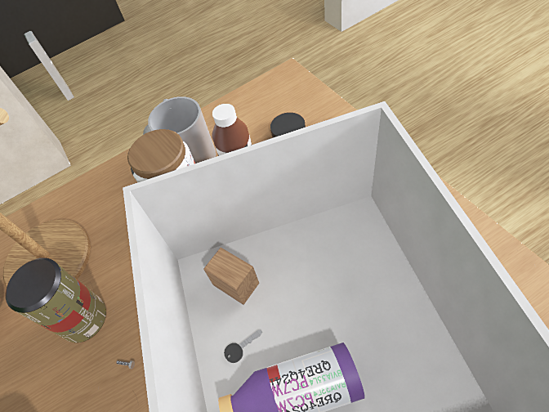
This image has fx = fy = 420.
The distance from the camera to the can at [55, 300] is 448 mm.
The depth of the key at [238, 348] is 500 mm.
The distance from the camera to point [206, 241] exceeds that to point [404, 406] by 114 mm.
In this image, the depth of the cap at [286, 123] is roughly 682 mm.
In terms of distance to the camera, between point [378, 181] and point [528, 79] the larger belongs to point [528, 79].
In this image, the depth of point [479, 108] is roughly 1824 mm.
The camera's distance to point [372, 211] comes out to 587 mm.
